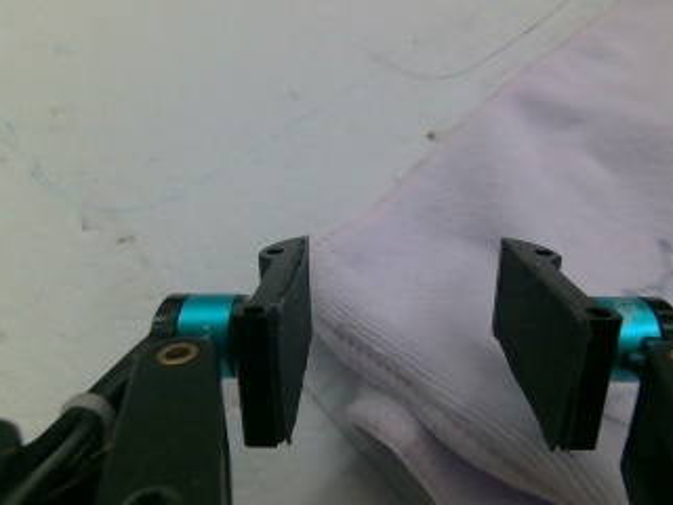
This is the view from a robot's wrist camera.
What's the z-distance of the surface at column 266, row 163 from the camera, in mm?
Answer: 164 mm
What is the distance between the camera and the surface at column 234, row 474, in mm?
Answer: 114 mm
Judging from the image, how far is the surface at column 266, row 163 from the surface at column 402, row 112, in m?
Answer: 0.058 m
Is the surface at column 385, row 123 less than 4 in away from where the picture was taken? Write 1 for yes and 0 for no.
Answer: 0
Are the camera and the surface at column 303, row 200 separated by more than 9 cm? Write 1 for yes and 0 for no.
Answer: 1
